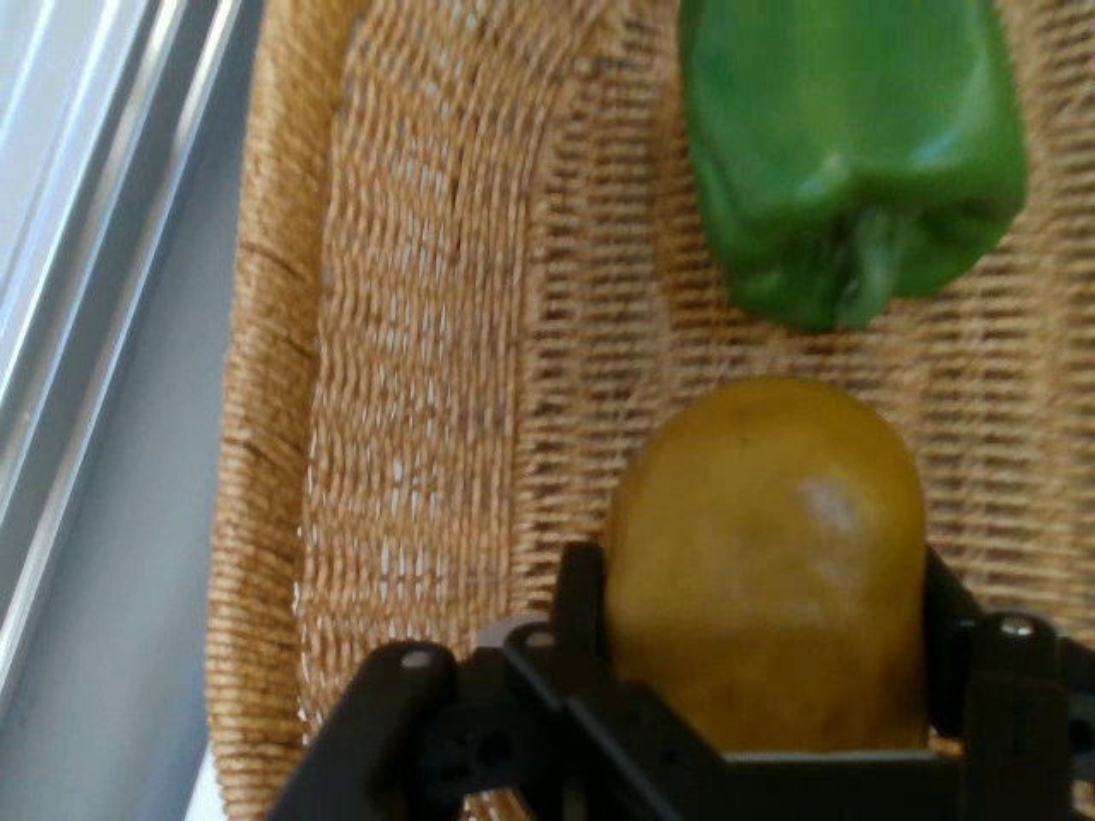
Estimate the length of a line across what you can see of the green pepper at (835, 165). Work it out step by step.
Real span ≈ 6.4 cm
Opposite edges: (692, 165), (1025, 165)
Span in the image = 1025 − 692 = 333 px
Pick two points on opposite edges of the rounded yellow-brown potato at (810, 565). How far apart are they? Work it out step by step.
Real span ≈ 4.8 cm
Opposite edges: (608, 565), (924, 565)
Span in the image = 924 − 608 = 316 px
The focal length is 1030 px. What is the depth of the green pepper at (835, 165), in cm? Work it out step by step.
Depth = focal length × real span / span in the image = 1030 × 6.4 / 333 = 19.8 cm
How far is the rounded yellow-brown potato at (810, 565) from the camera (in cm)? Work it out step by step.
Depth = focal length × real span / span in the image = 1030 × 4.8 / 316 = 15.6 cm
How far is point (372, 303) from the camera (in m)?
0.26
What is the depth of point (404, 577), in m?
0.25
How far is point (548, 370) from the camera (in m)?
0.27
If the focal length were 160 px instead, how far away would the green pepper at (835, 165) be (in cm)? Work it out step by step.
Depth = focal length × real span / span in the image = 160 × 6.4 / 333 = 3.1 cm
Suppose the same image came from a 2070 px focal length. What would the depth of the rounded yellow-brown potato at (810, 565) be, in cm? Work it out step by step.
Depth = focal length × real span / span in the image = 2070 × 4.8 / 316 = 31.4 cm
